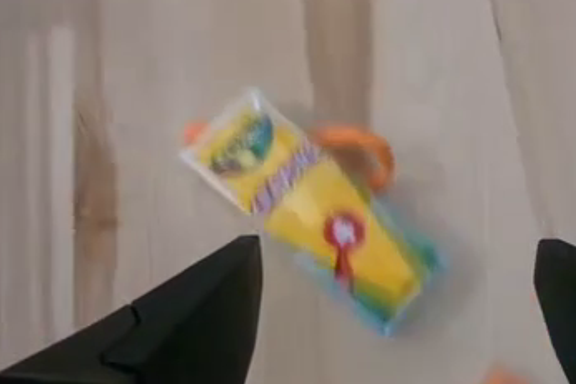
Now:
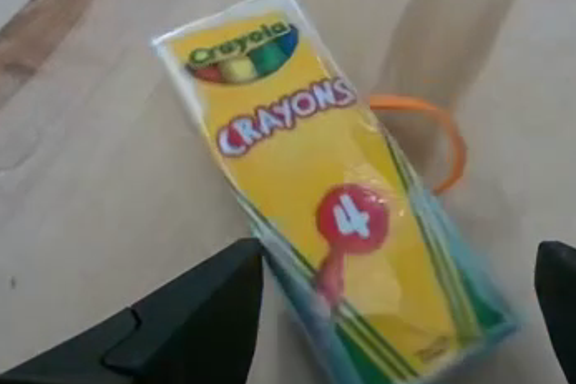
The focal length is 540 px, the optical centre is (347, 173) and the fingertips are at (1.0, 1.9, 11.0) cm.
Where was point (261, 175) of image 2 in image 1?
[284, 222]
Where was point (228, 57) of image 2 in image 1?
[236, 154]
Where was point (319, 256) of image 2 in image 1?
[334, 259]
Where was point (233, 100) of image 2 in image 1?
[250, 183]
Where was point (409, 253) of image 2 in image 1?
[380, 238]
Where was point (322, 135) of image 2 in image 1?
[310, 186]
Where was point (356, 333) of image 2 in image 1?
[366, 292]
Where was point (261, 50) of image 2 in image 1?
[253, 141]
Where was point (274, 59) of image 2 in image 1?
[264, 144]
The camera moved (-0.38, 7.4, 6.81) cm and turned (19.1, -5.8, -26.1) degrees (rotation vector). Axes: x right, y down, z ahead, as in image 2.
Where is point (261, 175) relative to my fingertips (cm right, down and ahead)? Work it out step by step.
Match in image 1: (284, 222)
Lens distortion: small
With the camera's turn undone = (284, 222) rotated by (-19.1, 5.8, 26.1) degrees = (276, 385)
Parallax in y = 385 - 175 = 210 px
Pixels from centre = 385 - 173 = 212 px
Depth = (focal length * move down - pixels from centre * move ahead) / parallax = (540 * 7.4 - 212 * 6.81) / 210 = (3996 - 1443.72) / 210 = 2552.28 / 210 = 12.2 cm
Right of the camera = (x - centre x) * depth / focal length = (261 - 347) * 12.2 / 540 = -1.9 cm
Down from the camera = (y - centre y) * depth / focal length = (175 - 173) * 12.2 / 540 = 0.0 cm
Offset = (right, down, depth) - fingertips = (-1.9, 0.0, 12.2) - (1.0, 1.9, 11.0) = (-2.9, -1.9, 1.2) cm
Would closing now pinch that exact spot? no
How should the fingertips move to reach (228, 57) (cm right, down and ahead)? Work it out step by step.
Match in image 1: (236, 154)
Lens distortion: small
With the camera's turn undone = (236, 154) rotated by (-19.1, 5.8, 26.1) degrees = (267, 295)
Parallax in y = 295 - 57 = 238 px
Pixels from centre = 295 - 173 = 122 px
Depth = (focal length * move down - pixels from centre * move ahead) / parallax = (540 * 7.4 - 122 * 6.81) / 238 = (3996 - 830.82) / 238 = 3165.18 / 238 = 13.3 cm
Right of the camera = (x - centre x) * depth / focal length = (228 - 347) * 13.3 / 540 = -2.9 cm
Down from the camera = (y - centre y) * depth / focal length = (57 - 173) * 13.3 / 540 = -2.9 cm
Offset = (right, down, depth) - fingertips = (-2.9, -2.9, 13.3) - (1.0, 1.9, 11.0) = (-3.9, -4.8, 2.3) cm
Would closing now pinch that exact spot? no
